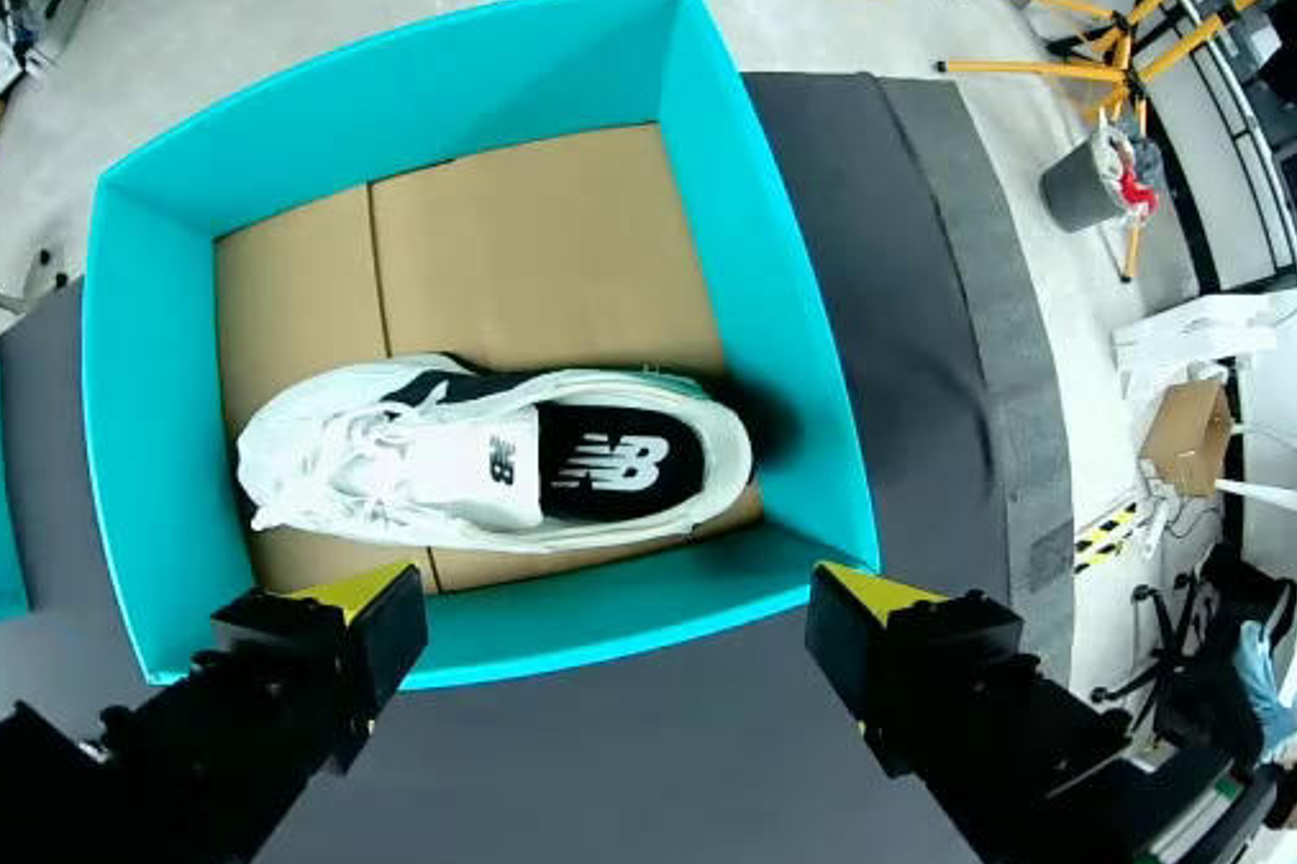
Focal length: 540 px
1. Of the shoe at pixel (421,449) and the shoebox at pixel (524,180), is the shoebox at pixel (524,180) the one that isn't nearer the camera?
yes
2. If this shot were printed on clear film and looked at from the front, would the shoe at pixel (421,449) appear on the left or right of the white logo at pixel (616,467)?
left
3. Putting the shoe at pixel (421,449) into the spot the white logo at pixel (616,467) currently occupies means moving it which way in the image, left or right?
right
4. If the photo were flipped upside down, which of the white logo at pixel (616,467) or the shoebox at pixel (524,180) would end up nearer the bottom edge?
the shoebox
